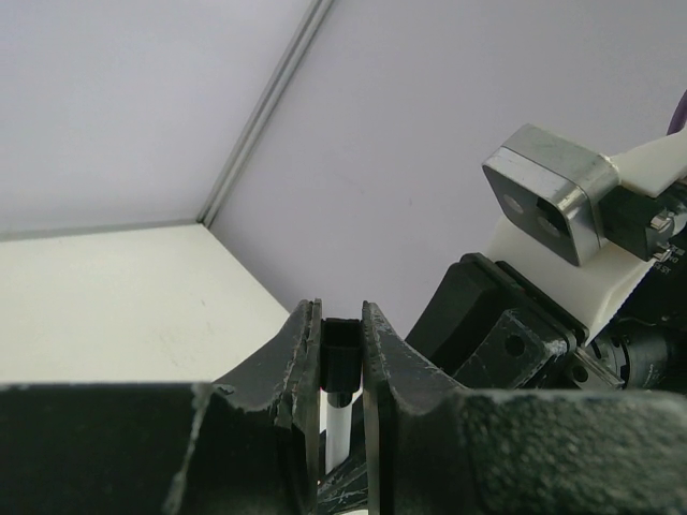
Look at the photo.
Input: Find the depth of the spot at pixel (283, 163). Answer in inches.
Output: ~34 in
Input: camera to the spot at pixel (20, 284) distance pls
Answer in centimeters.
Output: ~56 cm
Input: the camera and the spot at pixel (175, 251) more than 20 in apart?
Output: yes
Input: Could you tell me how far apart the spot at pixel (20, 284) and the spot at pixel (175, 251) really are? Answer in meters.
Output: ~0.27 m
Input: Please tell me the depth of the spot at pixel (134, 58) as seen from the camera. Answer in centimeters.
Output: ~59 cm
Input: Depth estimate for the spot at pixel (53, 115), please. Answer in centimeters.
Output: ~56 cm
